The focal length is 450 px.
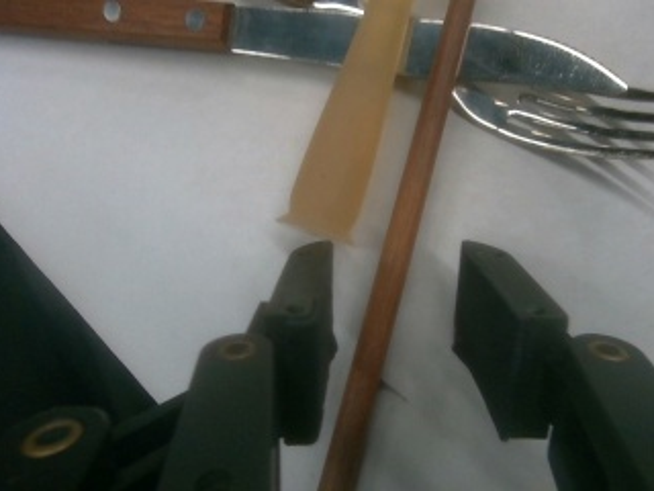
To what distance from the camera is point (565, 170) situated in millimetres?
115

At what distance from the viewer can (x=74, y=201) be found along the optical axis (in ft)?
0.455

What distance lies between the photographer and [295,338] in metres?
0.071

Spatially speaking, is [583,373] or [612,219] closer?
[583,373]

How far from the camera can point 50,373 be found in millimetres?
129

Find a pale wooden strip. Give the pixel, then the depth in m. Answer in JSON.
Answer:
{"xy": [348, 131], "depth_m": 0.113}

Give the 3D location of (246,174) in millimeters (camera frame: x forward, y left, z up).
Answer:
(131, 23, 20)

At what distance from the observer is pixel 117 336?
12.8cm

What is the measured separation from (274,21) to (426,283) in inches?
3.37

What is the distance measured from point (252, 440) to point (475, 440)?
0.251 ft

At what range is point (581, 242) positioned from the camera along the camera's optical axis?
0.364 ft

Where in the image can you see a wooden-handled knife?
(84, 21)

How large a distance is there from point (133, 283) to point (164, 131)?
0.152 feet

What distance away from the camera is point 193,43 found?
13.2 cm

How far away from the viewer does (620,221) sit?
4.34 inches

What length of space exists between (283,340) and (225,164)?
7.6 centimetres

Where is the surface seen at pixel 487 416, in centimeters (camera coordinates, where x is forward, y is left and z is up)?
(10.8, -4.0, -4.3)

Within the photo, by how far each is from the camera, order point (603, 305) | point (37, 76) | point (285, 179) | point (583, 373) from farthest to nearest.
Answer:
point (37, 76)
point (285, 179)
point (603, 305)
point (583, 373)

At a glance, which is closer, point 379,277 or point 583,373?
point 583,373

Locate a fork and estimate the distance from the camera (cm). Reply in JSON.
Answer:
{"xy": [585, 113], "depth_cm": 11.2}
